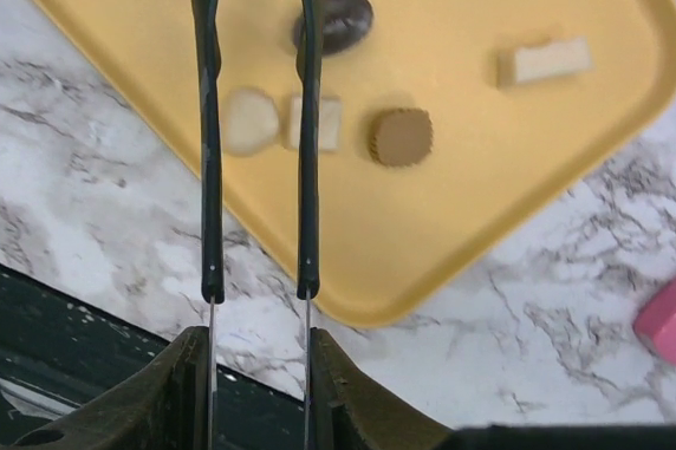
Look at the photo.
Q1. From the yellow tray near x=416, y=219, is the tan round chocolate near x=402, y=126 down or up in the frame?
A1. Up.

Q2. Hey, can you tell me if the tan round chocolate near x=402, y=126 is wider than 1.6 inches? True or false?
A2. False.

